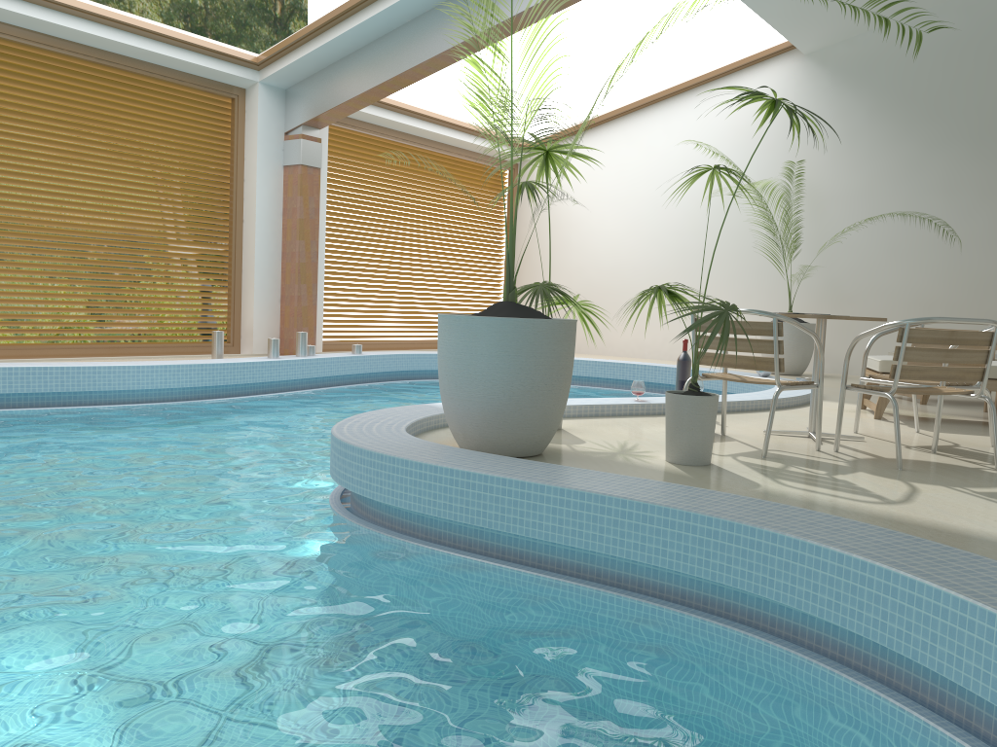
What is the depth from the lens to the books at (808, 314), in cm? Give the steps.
Opposite edges: (778, 313), (829, 313)
Real span across the view: about 29.8 cm
Apparent span = 829 - 778 = 51 px
Focal length: about 860 px
Distance from the camera = focal length * real span / apparent span = 860 * 29.8 / 51 = 502.5 cm
